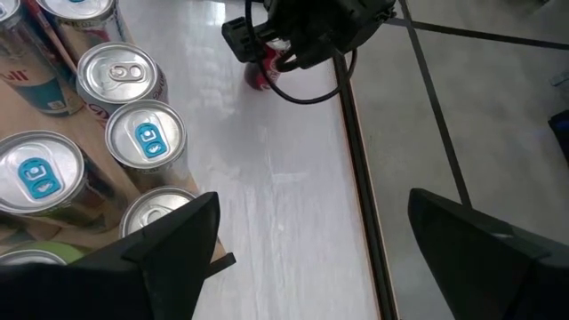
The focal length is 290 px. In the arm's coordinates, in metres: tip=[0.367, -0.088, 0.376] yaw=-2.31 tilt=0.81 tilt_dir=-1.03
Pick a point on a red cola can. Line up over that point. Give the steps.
Red cola can: at (277, 47)
Going straight down, the gripper lands at: (224, 261)
Gap right in the picture ~ 0.036 m
Gap up in the picture ~ 0.269 m
Picture right, in the arm's axes = (cos(yaw), sin(yaw)) = (cos(-2.31), sin(-2.31)) = (-0.674, -0.739)
Picture up, in the arm's axes = (-sin(yaw), cos(yaw)) = (0.739, -0.674)
Move = gap right * picture right + gap up * picture up = 0.036 * (-0.674, -0.739) + 0.269 * (0.739, -0.674) = (0.175, -0.208) m
Target = tip + move = (0.367, -0.088) + (0.175, -0.208) = (0.542, -0.296) m
Length of the move = sqrt(0.175**2 + (-0.208)**2) = 0.272 m
Lined up already (within 0.02 m)? 0.272 >= 0.02, so no
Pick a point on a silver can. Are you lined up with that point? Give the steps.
Silver can: at (145, 132)
Going straight down, the gripper lands at: (224, 261)
Gap right in the picture ~ -0.082 m
Gap up in the picture ~ 0.068 m
Picture right, in the arm's axes = (cos(yaw), sin(yaw)) = (cos(-2.31), sin(-2.31)) = (-0.674, -0.739)
Picture up, in the arm's axes = (-sin(yaw), cos(yaw)) = (0.739, -0.674)
Move = gap right * picture right + gap up * picture up = -0.082 * (-0.674, -0.739) + 0.068 * (0.739, -0.674) = (0.106, 0.015) m
Target = tip + move = (0.367, -0.088) + (0.106, 0.015) = (0.473, -0.073) m
Length of the move = sqrt(0.106**2 + 0.015**2) = 0.107 m
Lined up (within 0.02 m)? 0.107 >= 0.02, so no
